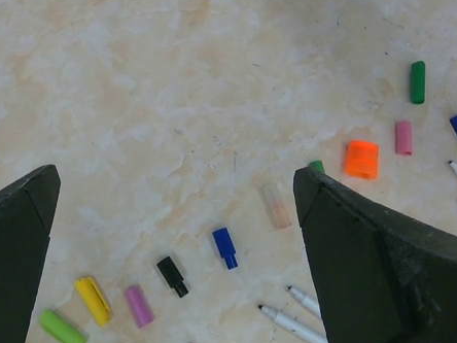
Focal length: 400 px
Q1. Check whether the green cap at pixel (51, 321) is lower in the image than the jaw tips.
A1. yes

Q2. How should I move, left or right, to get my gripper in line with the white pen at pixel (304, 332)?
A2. right

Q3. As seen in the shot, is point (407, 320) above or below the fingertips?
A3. below

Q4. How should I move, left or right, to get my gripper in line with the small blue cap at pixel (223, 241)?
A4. right

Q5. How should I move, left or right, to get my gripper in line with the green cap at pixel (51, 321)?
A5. left

